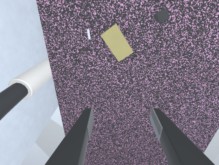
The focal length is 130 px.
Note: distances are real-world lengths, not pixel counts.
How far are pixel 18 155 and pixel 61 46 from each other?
0.79 metres

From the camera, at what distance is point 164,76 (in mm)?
439

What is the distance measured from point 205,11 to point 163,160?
0.69 m

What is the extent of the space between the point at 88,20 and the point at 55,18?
0.326 feet

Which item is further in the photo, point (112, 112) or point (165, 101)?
point (112, 112)

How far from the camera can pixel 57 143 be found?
163.5 cm

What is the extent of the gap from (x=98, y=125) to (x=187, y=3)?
21.11 inches

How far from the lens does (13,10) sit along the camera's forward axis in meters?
0.69

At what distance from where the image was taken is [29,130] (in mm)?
870

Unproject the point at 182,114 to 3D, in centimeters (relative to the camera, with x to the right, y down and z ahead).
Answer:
(29.9, 12.9, 51.3)

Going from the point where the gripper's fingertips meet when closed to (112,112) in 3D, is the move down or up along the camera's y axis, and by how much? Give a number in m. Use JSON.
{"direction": "down", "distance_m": 0.099}

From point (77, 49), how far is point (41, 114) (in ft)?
2.74

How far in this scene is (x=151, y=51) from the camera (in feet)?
1.32

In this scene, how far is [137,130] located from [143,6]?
484mm

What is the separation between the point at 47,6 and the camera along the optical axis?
0.36 m

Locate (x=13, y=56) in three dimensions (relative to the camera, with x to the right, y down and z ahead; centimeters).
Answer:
(-54.4, -14.9, 70.8)

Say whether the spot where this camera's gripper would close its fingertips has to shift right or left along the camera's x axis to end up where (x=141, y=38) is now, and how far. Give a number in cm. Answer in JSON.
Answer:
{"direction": "right", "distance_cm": 8.6}

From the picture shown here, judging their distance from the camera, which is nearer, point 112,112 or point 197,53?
point 197,53

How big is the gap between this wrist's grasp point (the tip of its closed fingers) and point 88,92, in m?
0.38

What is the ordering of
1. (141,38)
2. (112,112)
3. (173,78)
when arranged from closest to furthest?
(141,38) < (173,78) < (112,112)

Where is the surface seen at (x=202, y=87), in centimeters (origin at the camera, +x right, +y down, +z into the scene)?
(33.5, 1.8, 45.2)

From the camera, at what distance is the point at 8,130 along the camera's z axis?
69.3 centimetres

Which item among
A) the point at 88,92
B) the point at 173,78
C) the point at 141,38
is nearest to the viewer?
the point at 141,38

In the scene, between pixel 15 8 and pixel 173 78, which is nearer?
pixel 173 78

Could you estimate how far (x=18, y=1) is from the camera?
729mm

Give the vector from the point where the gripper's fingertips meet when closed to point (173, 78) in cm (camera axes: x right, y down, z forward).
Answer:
(21.2, -4.3, 32.4)

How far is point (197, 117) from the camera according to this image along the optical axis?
51.7 centimetres
